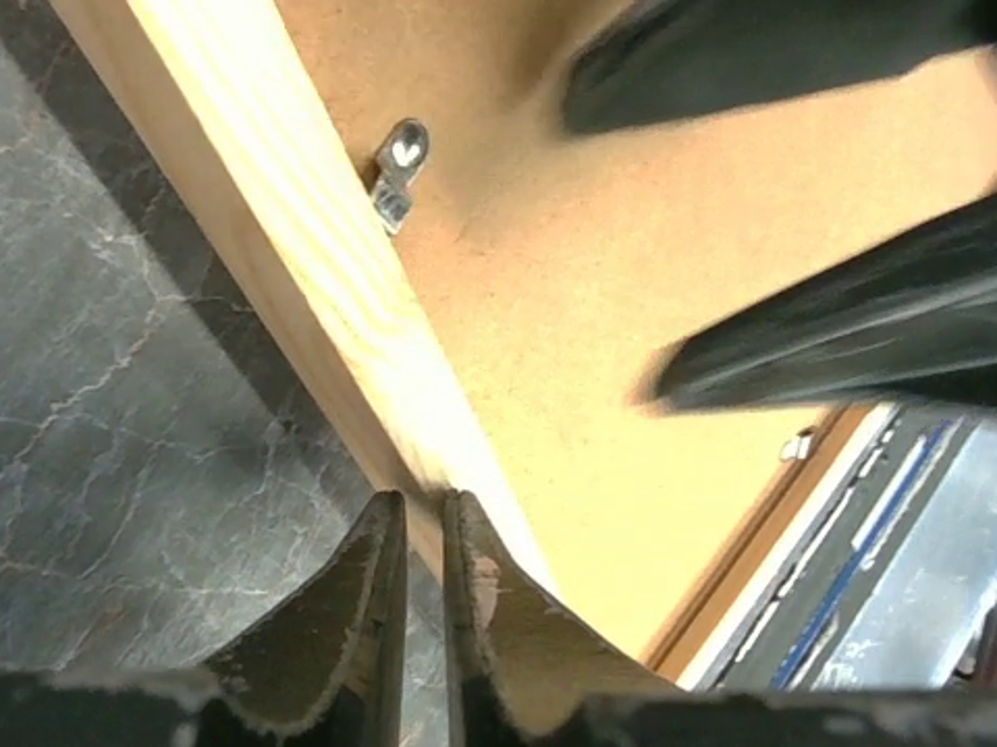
[request] Along the approach axis only, how far from the fingertips to the small metal clip at pixel (401, 154)?
[reply] 2.6 cm
